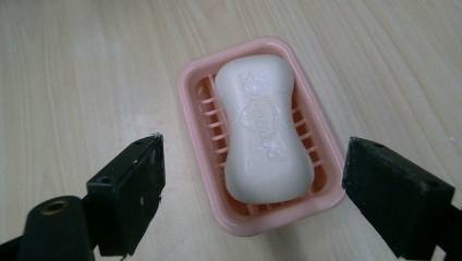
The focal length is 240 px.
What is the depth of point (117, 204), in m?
0.06
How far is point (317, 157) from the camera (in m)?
0.15
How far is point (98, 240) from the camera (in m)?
0.07
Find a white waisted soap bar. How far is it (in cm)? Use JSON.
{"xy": [268, 168], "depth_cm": 12.6}
